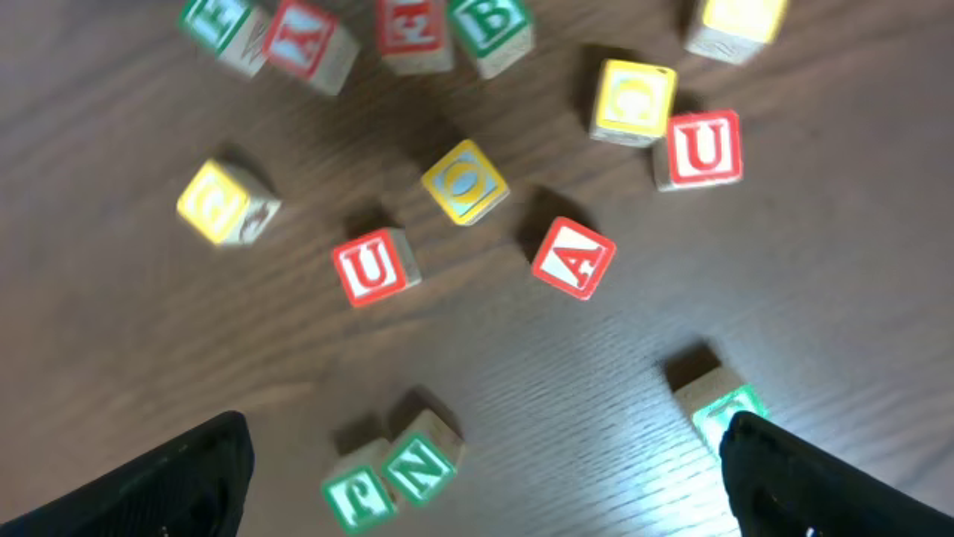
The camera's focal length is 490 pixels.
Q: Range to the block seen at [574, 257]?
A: roughly 8.7 inches
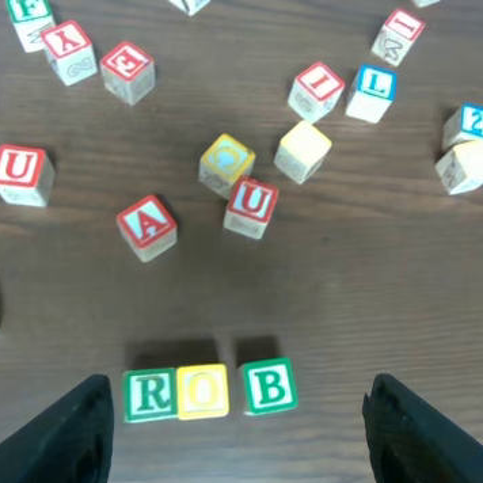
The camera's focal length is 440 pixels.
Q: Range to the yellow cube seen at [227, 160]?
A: roughly 12.4 inches
